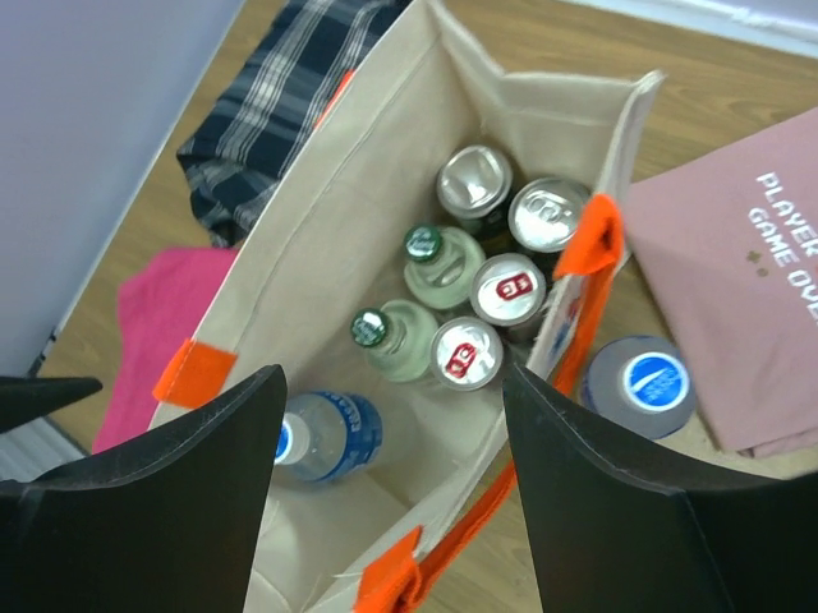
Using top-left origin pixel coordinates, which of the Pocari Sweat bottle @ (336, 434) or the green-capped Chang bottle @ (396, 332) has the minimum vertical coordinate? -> the green-capped Chang bottle
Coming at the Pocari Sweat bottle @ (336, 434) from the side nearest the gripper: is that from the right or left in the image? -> right
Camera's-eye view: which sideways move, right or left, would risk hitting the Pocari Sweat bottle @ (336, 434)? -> left
